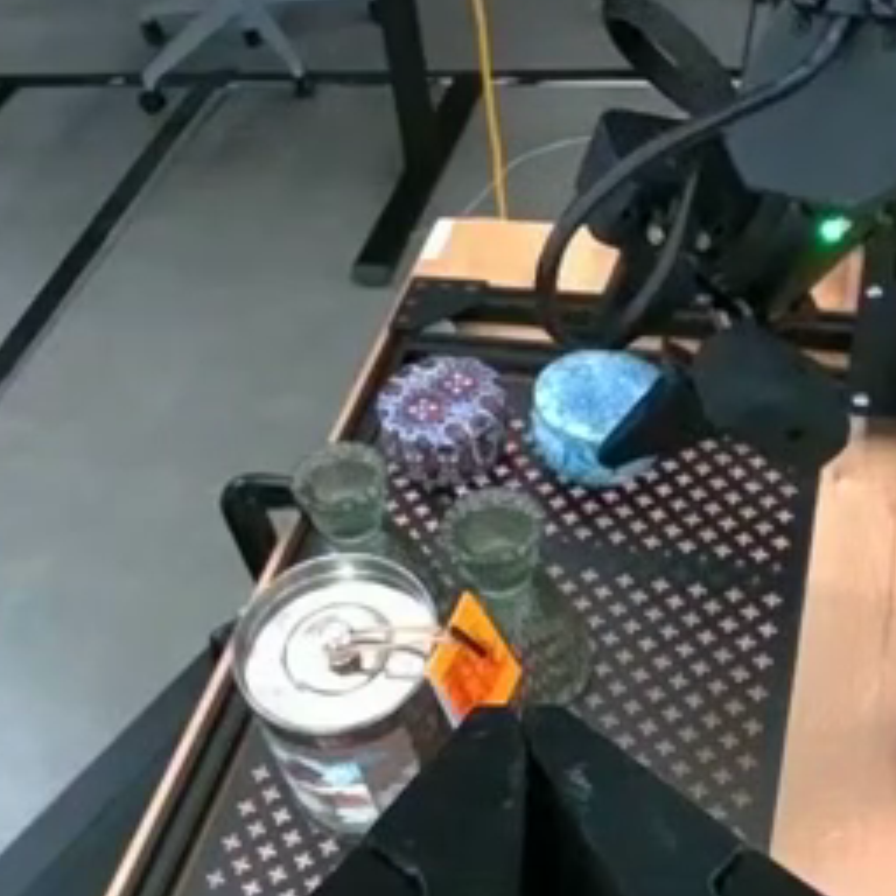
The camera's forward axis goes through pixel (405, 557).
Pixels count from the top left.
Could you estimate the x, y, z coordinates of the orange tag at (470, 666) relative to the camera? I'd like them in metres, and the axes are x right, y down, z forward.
(0.023, 0.039, 0.407)
